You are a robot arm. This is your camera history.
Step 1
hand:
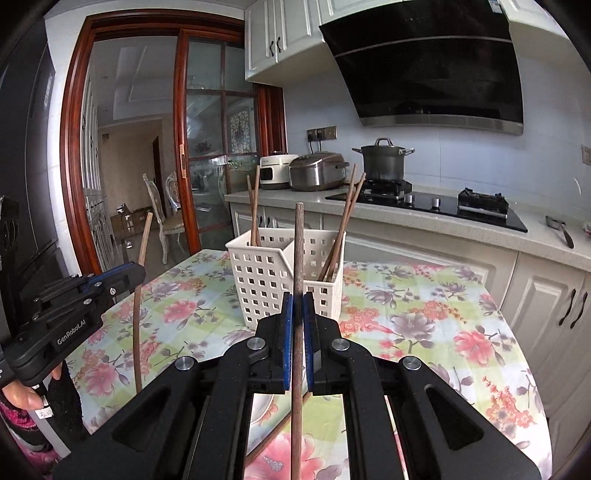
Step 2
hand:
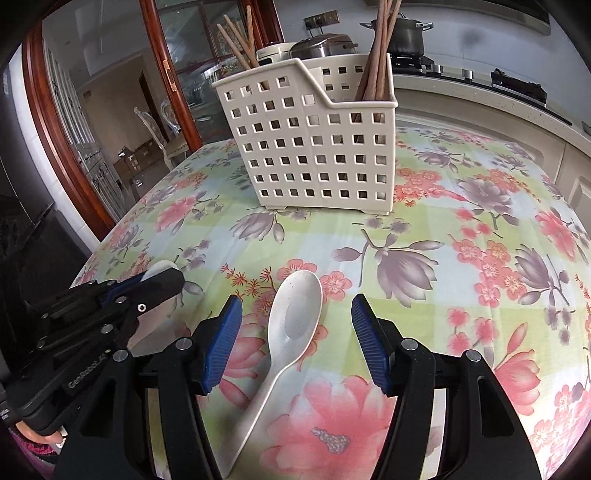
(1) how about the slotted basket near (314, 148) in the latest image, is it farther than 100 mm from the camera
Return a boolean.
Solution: true
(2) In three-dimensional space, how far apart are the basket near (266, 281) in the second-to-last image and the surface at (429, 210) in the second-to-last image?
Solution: 611 mm
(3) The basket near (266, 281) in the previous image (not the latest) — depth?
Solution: 299 mm
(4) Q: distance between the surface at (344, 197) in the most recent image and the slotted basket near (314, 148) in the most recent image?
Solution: 56 mm
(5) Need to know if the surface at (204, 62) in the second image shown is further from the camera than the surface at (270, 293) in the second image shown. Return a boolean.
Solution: true
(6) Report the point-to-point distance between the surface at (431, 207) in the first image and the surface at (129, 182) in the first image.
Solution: 6065 mm
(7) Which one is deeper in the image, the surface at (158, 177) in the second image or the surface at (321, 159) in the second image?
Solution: the surface at (158, 177) in the second image
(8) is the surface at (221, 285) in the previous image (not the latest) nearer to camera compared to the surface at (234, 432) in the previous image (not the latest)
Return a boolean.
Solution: false
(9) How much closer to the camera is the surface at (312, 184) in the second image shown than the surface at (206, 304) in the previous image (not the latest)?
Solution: 213 mm
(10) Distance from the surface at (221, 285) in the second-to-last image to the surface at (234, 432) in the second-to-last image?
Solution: 486 mm
